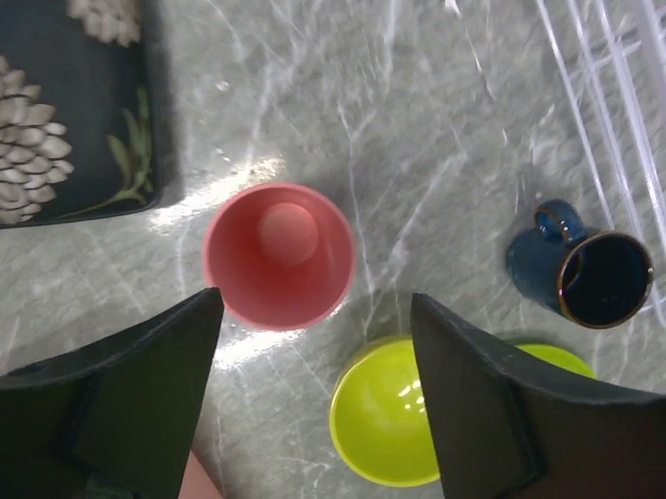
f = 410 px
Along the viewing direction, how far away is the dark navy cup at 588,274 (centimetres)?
30.3

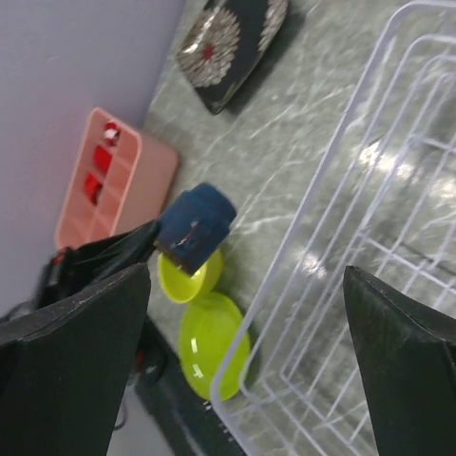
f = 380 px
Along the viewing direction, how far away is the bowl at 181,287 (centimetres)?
55.9

